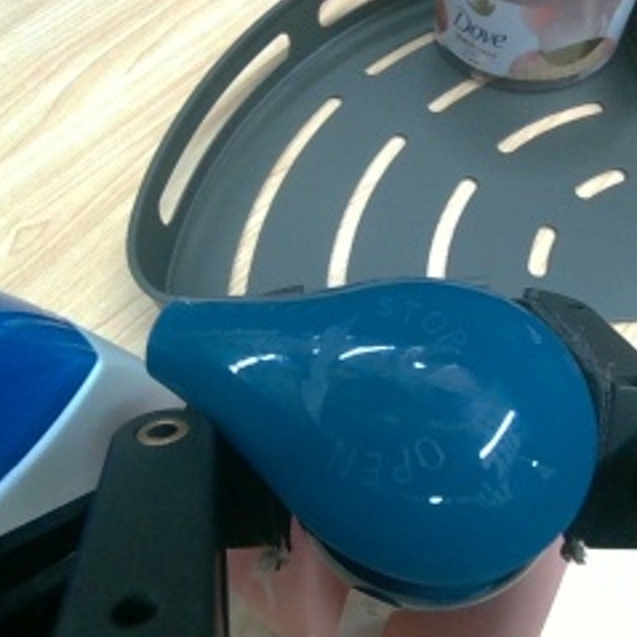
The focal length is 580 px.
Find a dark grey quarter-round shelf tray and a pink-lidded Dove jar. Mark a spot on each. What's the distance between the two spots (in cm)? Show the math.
Dark grey quarter-round shelf tray: pixel (350, 222), depth: about 25.0 cm
Pink-lidded Dove jar: pixel (531, 43), depth: about 25.4 cm
Gap across the image: about 11.3 cm
Depth gap = 25.4 - 25.0 = 0.4 cm
Straight-line distance = sqrt(gap across the image^2 + depth gap^2) = sqrt(11.3^2 + 0.4^2) = 11.3 cm
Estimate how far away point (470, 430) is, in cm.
6.9
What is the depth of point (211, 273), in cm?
24.4
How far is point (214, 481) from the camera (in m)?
0.067
